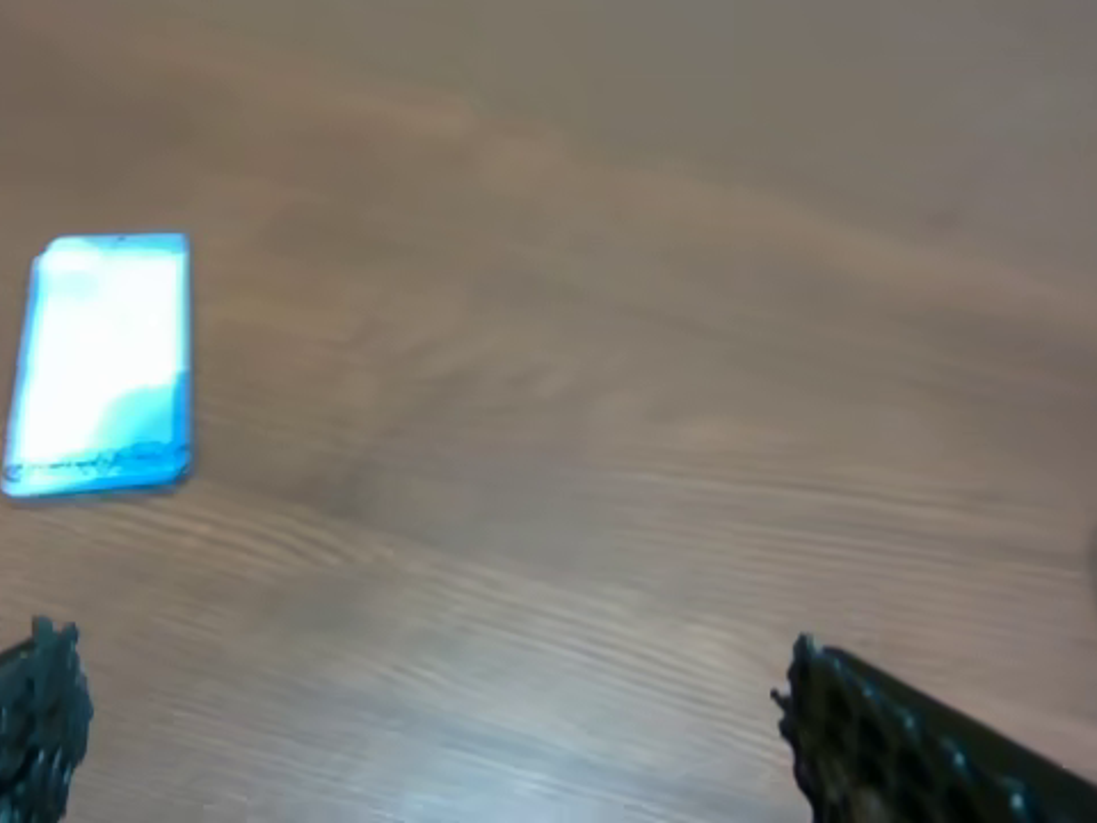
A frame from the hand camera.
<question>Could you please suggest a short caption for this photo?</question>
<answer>Bright blue rectangular object on a wooden surface</answer>
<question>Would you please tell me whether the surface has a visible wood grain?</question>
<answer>Yes, it does.</answer>
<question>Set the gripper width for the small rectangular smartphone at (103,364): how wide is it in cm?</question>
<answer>8.3 cm.</answer>
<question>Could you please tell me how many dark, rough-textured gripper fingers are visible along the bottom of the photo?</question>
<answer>Two</answer>
